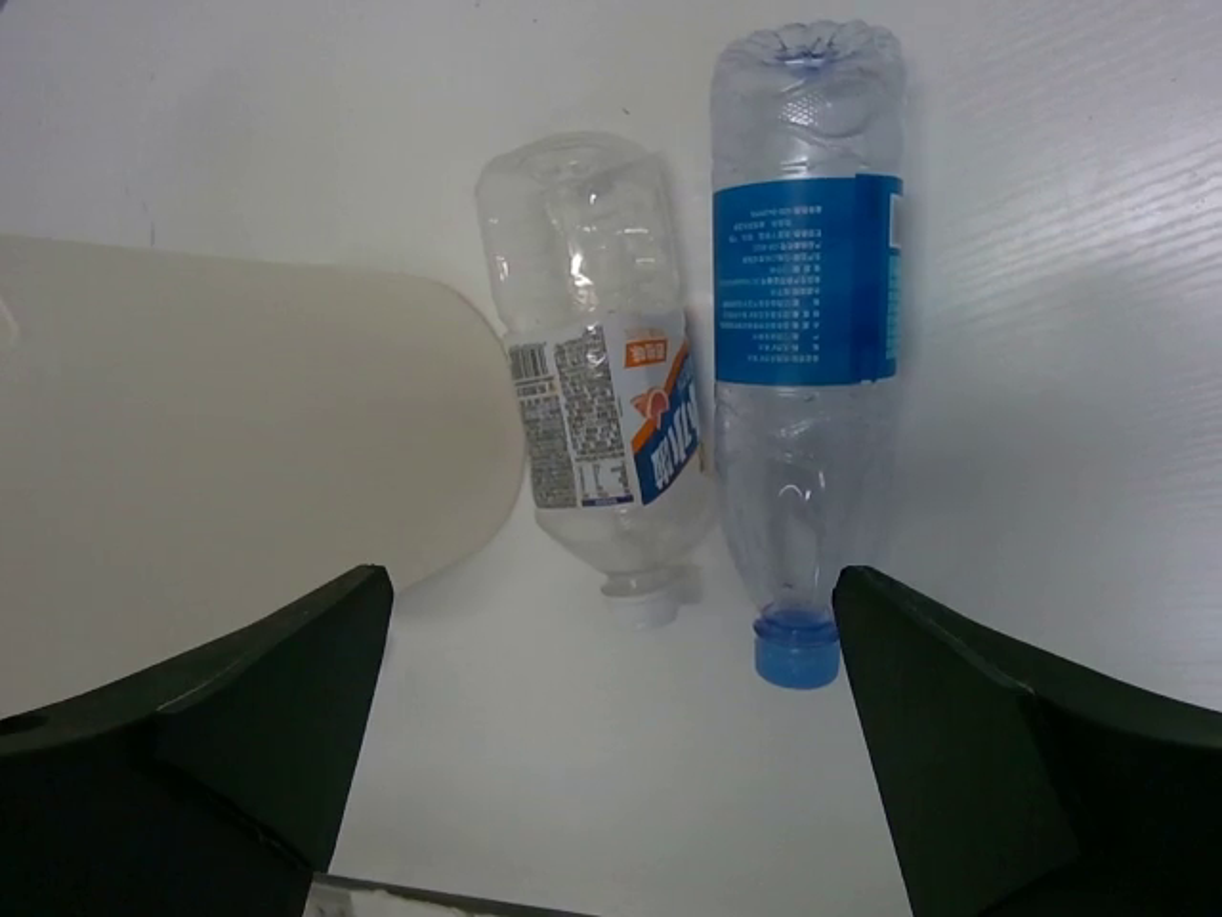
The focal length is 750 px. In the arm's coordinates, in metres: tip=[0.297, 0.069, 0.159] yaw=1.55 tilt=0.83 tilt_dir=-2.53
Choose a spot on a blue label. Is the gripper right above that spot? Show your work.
Blue label: pixel (804, 247)
Where the gripper would land: (811, 467)
Gap right in the picture ~ -0.001 m
Gap up in the picture ~ 0.069 m
Picture right, in the arm's axes = (cos(yaw), sin(yaw)) = (cos(1.55), sin(1.55)) = (0.021, 1.000)
Picture up, in the arm's axes = (-sin(yaw), cos(yaw)) = (-1.000, 0.021)
Move = gap right * picture right + gap up * picture up = -0.001 * (0.021, 1.000) + 0.069 * (-1.000, 0.021) = (-0.069, 0.000) m
Target = tip + move = (0.297, 0.069) + (-0.069, 0.000) = (0.228, 0.069) m
Distance to move = sqrt((-0.069)**2 + 0.000**2) = 0.069 m
Lined up (within 0.02 m)? 0.069 >= 0.02, so no
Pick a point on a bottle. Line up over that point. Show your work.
Bottle: pixel (808, 96)
Where the gripper would land: (811, 467)
Gap right in the picture ~ -0.006 m
Gap up in the picture ~ 0.115 m
Picture right, in the arm's axes = (cos(yaw), sin(yaw)) = (cos(1.55), sin(1.55)) = (0.021, 1.000)
Picture up, in the arm's axes = (-sin(yaw), cos(yaw)) = (-1.000, 0.021)
Move = gap right * picture right + gap up * picture up = -0.006 * (0.021, 1.000) + 0.115 * (-1.000, 0.021) = (-0.115, -0.004) m
Target = tip + move = (0.297, 0.069) + (-0.115, -0.004) = (0.182, 0.065) m
Distance to move = sqrt((-0.115)**2 + (-0.004)**2) = 0.115 m
Lined up before moving (within 0.02 m)? 0.115 >= 0.02, so no
